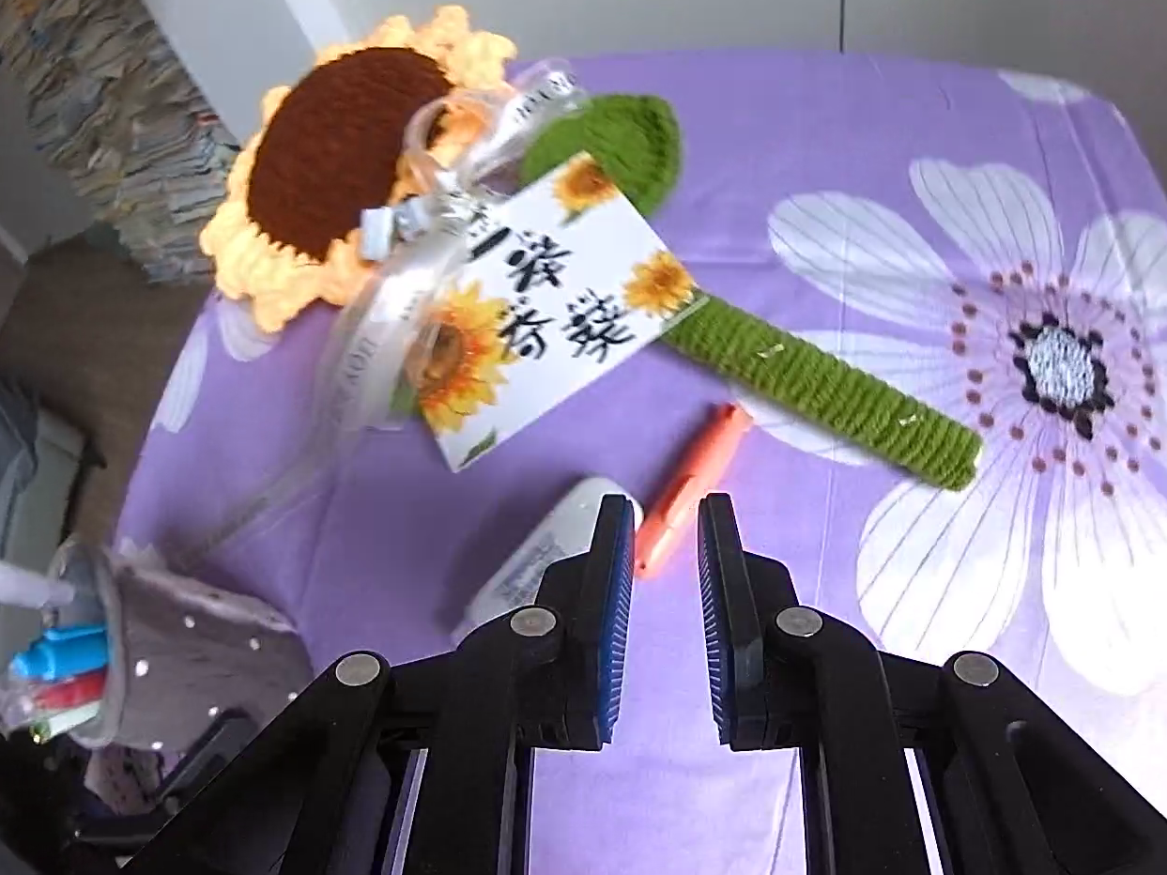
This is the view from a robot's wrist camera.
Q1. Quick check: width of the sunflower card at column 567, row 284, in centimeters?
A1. 11

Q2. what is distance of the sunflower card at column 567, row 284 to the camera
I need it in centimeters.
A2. 21

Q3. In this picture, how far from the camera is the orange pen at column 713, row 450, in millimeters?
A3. 191

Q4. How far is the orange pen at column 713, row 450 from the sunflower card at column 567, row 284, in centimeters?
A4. 8

